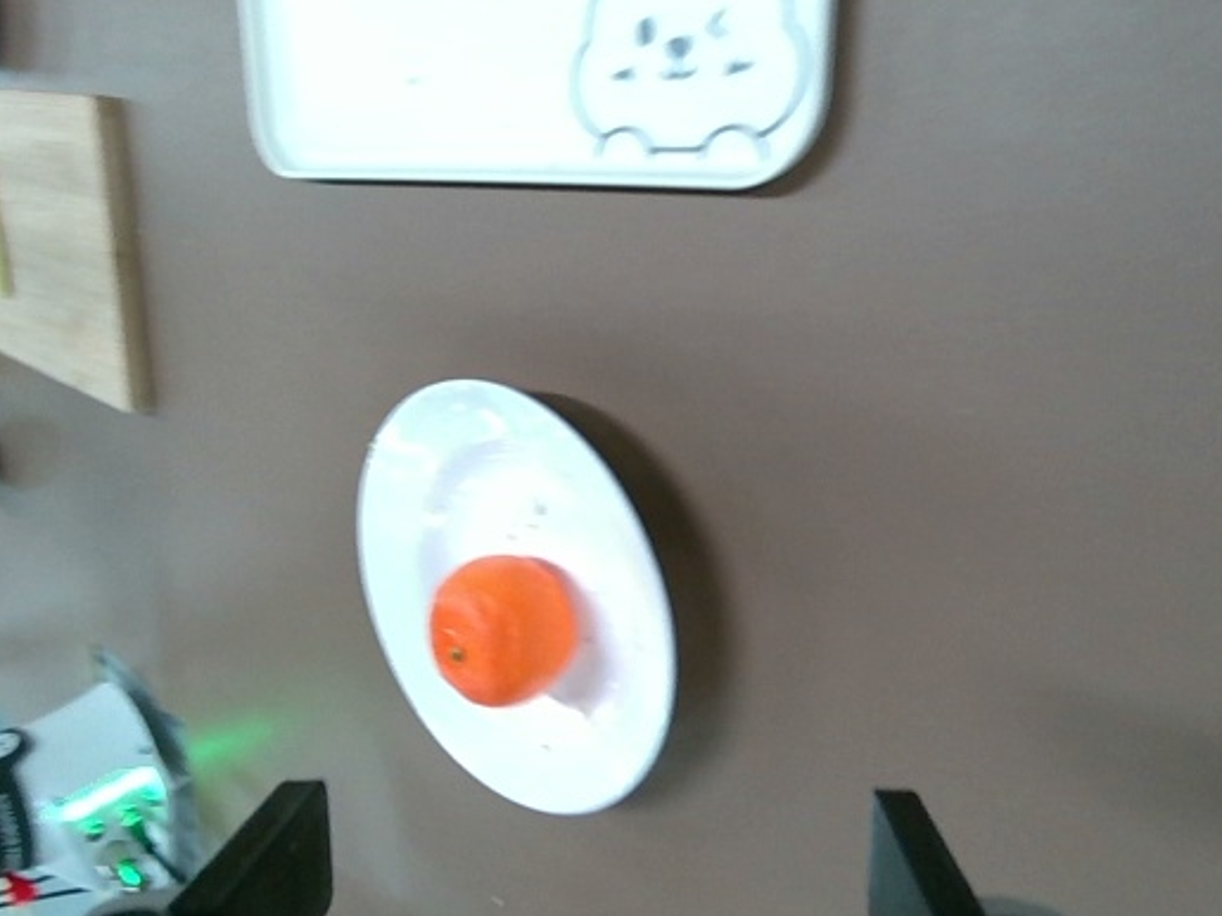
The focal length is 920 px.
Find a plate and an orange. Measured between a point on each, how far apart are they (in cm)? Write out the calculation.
Plate: at (615, 720), depth ≈ 44.7 cm
Orange: at (504, 630), depth ≈ 43.0 cm
Offset across the image ≈ 6.9 cm
Depth offset = 44.7 - 43.0 = 1.7 cm
Total distance = sqrt(offset across the image^2 + depth offset^2) = sqrt(6.9^2 + 1.7^2) = 7.1 cm
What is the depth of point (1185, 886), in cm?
31.4
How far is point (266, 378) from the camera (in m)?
0.623
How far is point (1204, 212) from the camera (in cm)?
27.1
